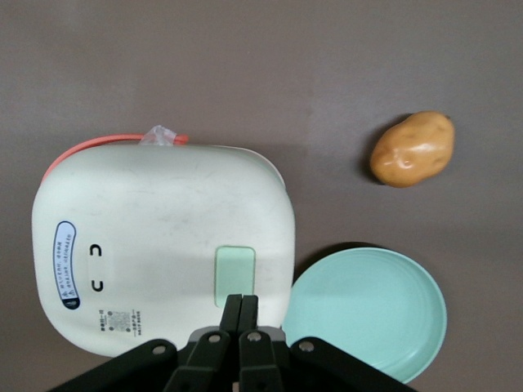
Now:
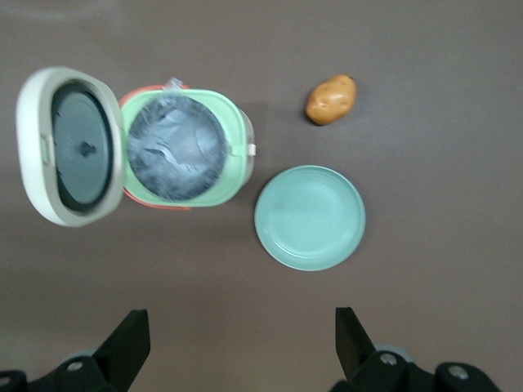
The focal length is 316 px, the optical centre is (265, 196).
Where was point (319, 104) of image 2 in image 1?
[399, 160]
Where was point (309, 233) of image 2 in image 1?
[359, 340]
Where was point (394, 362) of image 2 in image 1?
on the gripper
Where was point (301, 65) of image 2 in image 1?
[362, 90]
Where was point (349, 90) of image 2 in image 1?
[447, 139]
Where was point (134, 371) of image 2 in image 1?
on the gripper
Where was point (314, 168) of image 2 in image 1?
[376, 251]
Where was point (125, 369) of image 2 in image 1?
on the gripper
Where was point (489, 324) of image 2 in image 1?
out of view
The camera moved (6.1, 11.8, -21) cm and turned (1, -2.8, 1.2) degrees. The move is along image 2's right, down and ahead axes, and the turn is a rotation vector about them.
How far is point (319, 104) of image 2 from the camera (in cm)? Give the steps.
In image 1: (399, 160)
Lens distortion: small
With the camera's turn undone = (399, 160) rotated by (-1, 2.8, -1.2) degrees = (417, 162)
Shift in x = 417 − 319 = 98 px
Pixels from centre = 417 − 265 = 152 px
Depth = (focal length × move right − pixels from centre × move ahead) / shift = (316 × 6.1 − 152 × (-21)) / 98 = (1927.6 − (-3192)) / 98 = 5119.6 / 98 = 52.2 cm
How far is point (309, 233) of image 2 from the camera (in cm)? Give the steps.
In image 1: (359, 340)
Lens distortion: small
With the camera's turn undone = (359, 340) rotated by (-1, 2.8, -1.2) degrees = (380, 347)
Shift in y = 347 − 233 = 114 px
Pixels from centre = 347 − 196 = 151 px
Depth = (focal length × move down − pixels from centre × move ahead) / shift = (316 × 11.8 − 151 × (-21)) / 114 = (3728.8 − (-3171)) / 114 = 6899.8 / 114 = 60.5 cm
